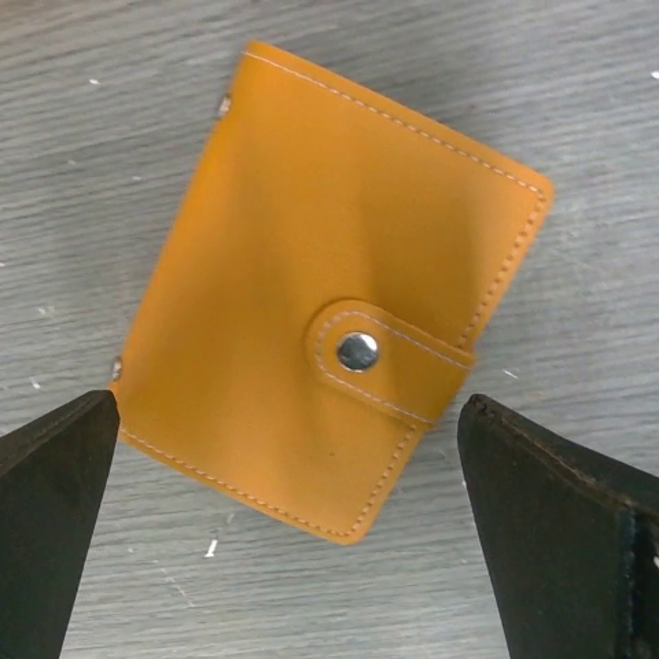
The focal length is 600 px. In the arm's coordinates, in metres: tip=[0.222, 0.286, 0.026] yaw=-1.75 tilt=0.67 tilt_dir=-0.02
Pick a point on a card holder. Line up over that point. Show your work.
Card holder: pixel (360, 218)
Where the gripper would land: (282, 408)
Offset right in the picture: about 0.018 m
Offset up in the picture: about 0.047 m
Picture right, in the arm's axes = (cos(yaw), sin(yaw)) = (cos(-1.75), sin(-1.75)) = (-0.178, -0.984)
Picture up, in the arm's axes = (-sin(yaw), cos(yaw)) = (0.984, -0.178)
Move = offset right * picture right + offset up * picture up = 0.018 * (-0.178, -0.984) + 0.047 * (0.984, -0.178) = (0.043, -0.026) m
New position = tip + move = (0.222, 0.286) + (0.043, -0.026) = (0.265, 0.260) m
Length of the move = sqrt(0.043^2 + (-0.026)^2) = 0.050 m
Lined up already (within 0.02 m)? 0.050 >= 0.02, so no
